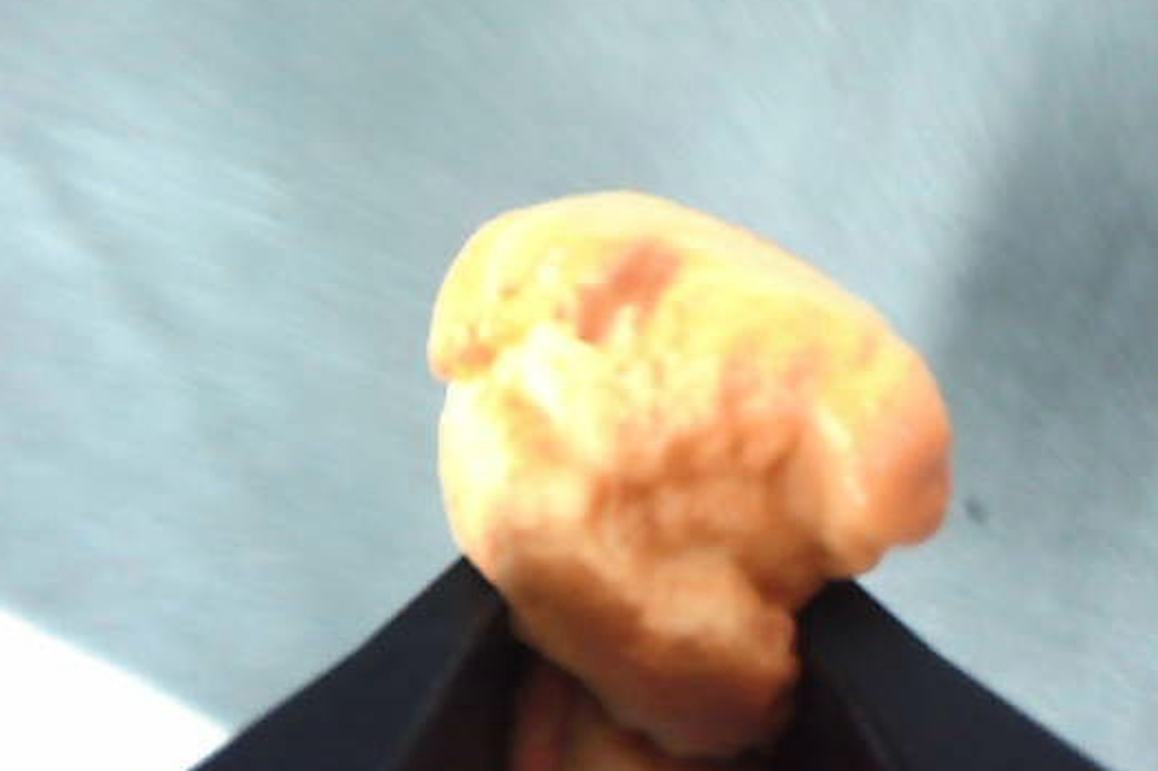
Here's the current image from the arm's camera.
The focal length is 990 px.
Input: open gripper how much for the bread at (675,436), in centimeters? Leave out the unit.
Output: 4.7
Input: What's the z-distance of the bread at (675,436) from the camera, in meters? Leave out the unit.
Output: 0.085
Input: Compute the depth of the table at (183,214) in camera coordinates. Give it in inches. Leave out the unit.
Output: 13.0
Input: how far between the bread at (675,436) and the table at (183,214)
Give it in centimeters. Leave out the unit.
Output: 29.2
